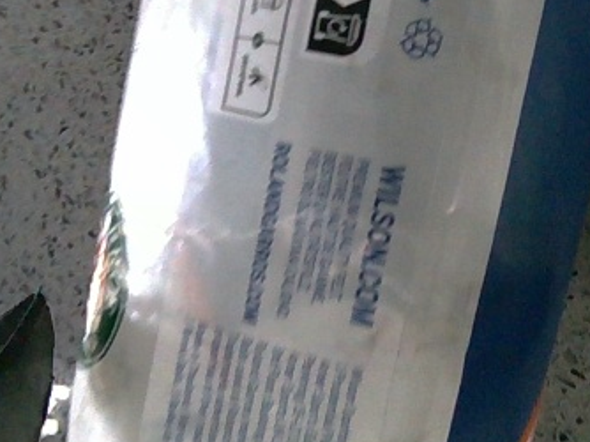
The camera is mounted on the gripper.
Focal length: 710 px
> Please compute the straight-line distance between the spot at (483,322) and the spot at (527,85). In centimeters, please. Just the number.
2.9
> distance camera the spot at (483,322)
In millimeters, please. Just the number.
89
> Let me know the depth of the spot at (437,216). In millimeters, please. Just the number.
84
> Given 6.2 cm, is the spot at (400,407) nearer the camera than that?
Nope.
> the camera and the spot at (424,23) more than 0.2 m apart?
Nope.
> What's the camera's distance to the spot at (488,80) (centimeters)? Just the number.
8.2
